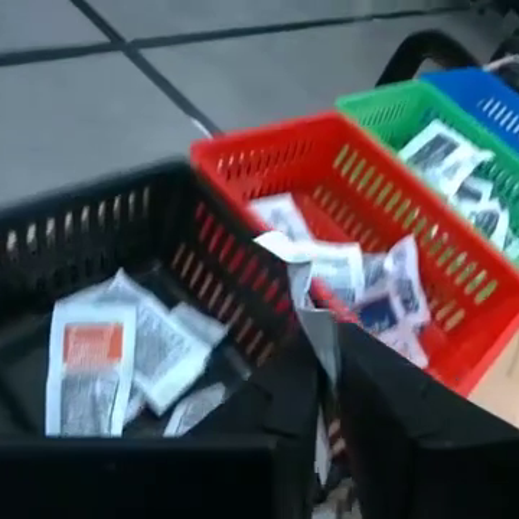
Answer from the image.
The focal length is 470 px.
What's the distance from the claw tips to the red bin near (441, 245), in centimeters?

About 16.8 centimeters.

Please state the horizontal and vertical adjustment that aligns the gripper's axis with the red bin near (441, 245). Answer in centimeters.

7.5 centimeters to the right; 2.3 centimeters down.

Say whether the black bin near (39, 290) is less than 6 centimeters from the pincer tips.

No.

